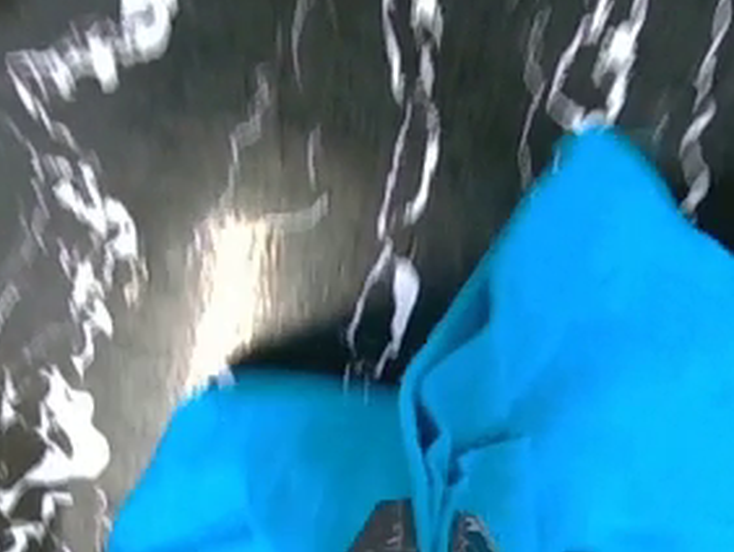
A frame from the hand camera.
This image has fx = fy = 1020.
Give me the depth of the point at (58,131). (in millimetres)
356
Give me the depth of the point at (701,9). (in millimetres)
330
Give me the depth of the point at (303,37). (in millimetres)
344
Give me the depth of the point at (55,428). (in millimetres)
371
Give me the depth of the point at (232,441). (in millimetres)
340
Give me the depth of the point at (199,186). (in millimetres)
354
